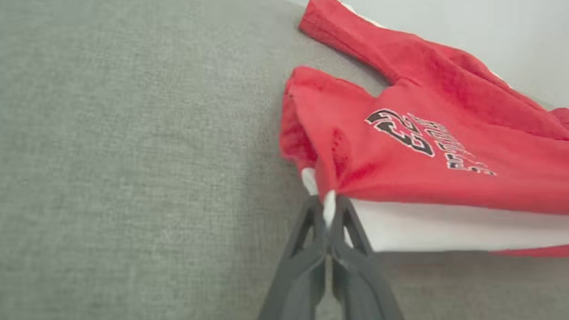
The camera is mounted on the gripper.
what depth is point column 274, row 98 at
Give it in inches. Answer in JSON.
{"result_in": 7.8}
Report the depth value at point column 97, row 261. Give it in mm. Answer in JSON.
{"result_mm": 109}
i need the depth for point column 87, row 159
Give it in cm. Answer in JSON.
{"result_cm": 13.2}
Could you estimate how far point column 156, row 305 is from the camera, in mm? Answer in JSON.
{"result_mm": 106}
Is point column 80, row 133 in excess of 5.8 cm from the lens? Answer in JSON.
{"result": true}
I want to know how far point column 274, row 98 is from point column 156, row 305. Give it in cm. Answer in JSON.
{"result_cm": 12.9}
